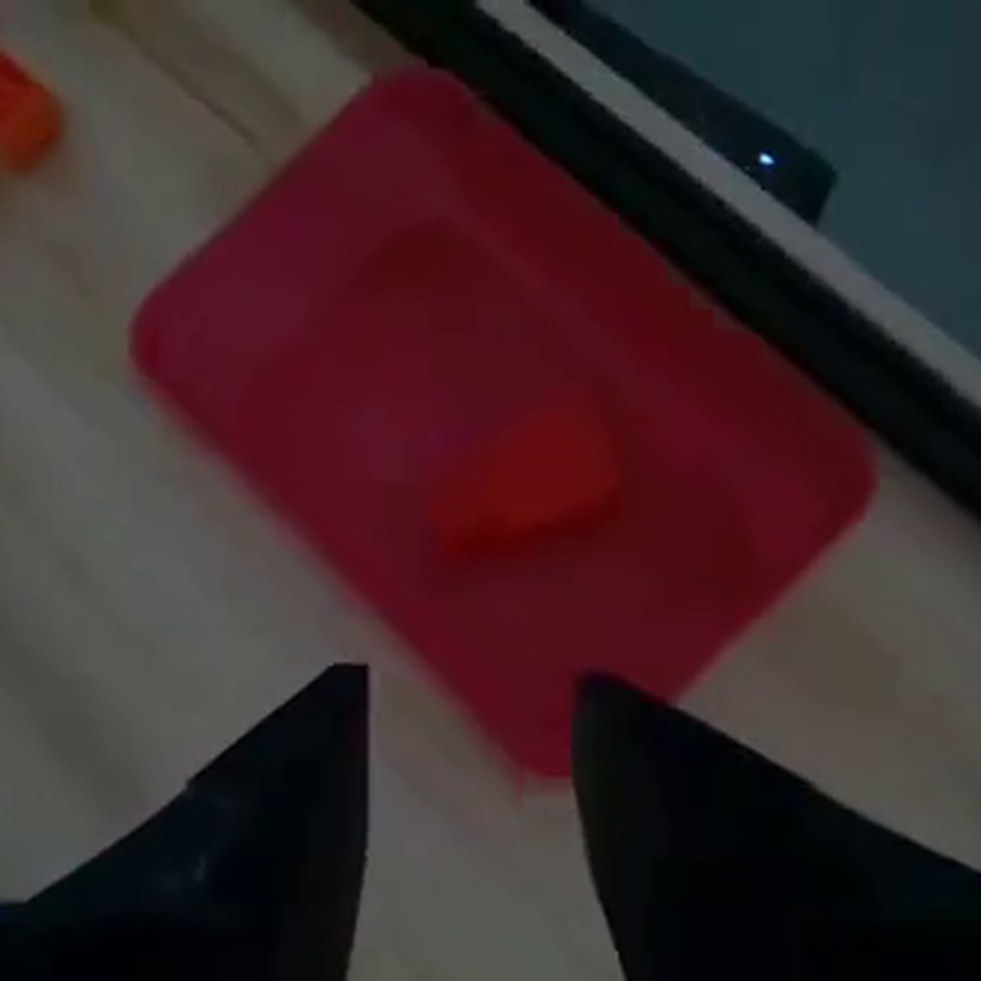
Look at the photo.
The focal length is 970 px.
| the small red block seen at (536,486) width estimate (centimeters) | 3.3 |
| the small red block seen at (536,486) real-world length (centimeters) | 5.5 |
